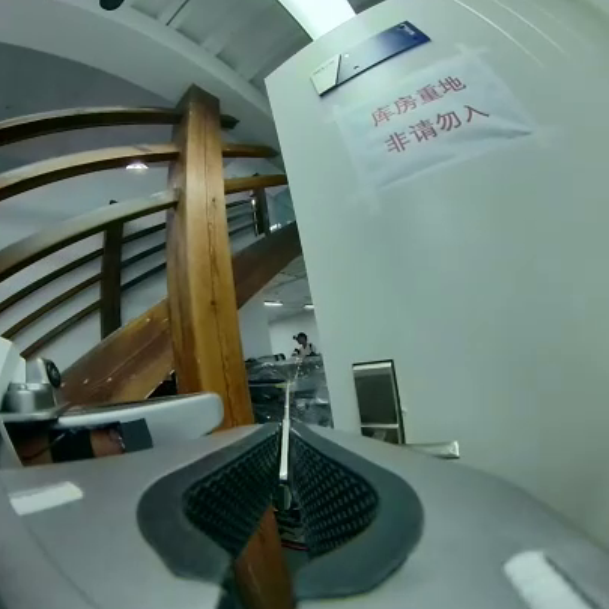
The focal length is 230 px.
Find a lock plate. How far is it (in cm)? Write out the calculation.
Pixel: (376, 400)
Endpoints: (358, 406), (399, 400)
Size in pixels = √((399 − 358)² + (406 − 400)²) = 41 px
Real size ≈ 6.7 cm
Distance = focal length × real size / size in pixels = 230 × 6.7 / 41 = 37.6 cm
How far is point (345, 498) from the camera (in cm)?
6.4
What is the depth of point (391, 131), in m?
0.325
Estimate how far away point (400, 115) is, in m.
0.310
